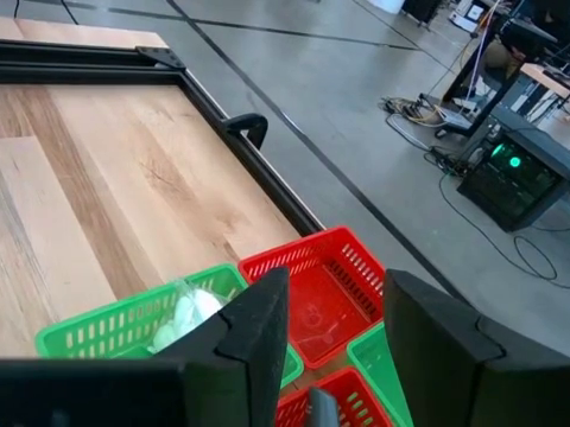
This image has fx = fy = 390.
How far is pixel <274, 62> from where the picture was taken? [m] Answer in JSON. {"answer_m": 3.29}
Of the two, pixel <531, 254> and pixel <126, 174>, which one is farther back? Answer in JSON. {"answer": "pixel <531, 254>"}
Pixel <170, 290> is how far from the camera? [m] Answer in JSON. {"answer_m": 0.31}
